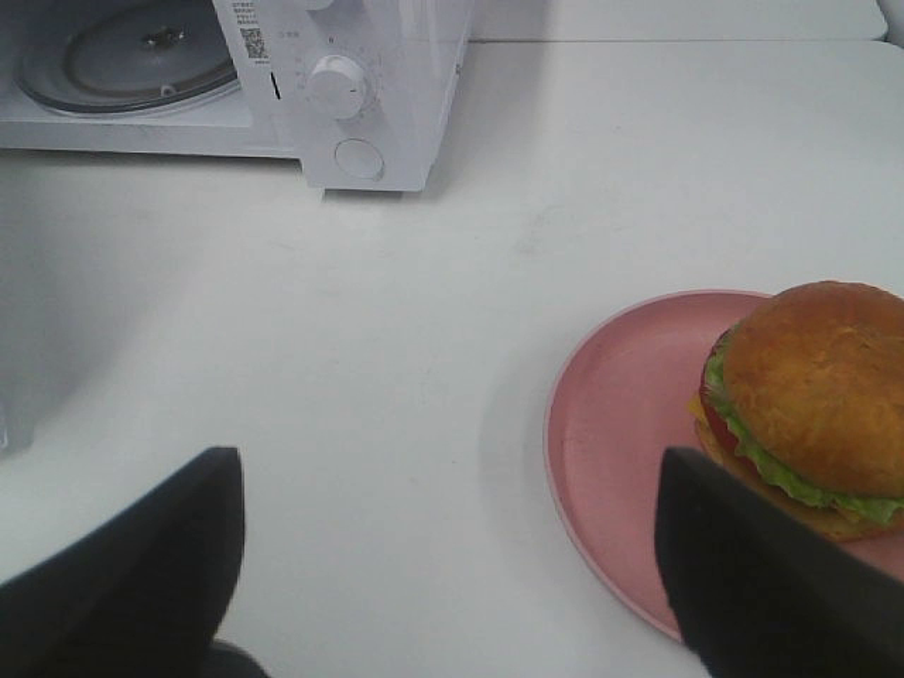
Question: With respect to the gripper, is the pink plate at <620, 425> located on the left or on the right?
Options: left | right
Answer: right

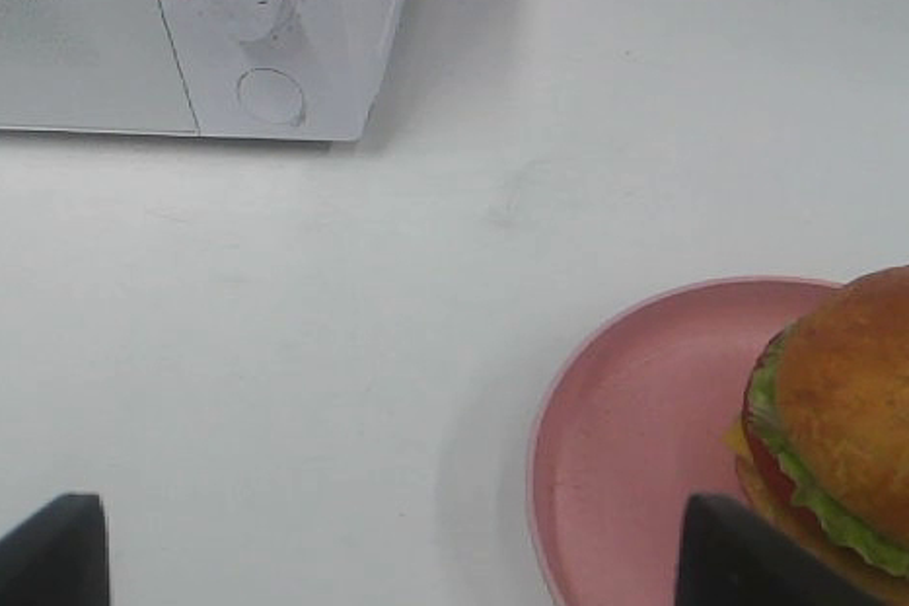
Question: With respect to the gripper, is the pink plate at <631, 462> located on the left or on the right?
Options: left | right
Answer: right

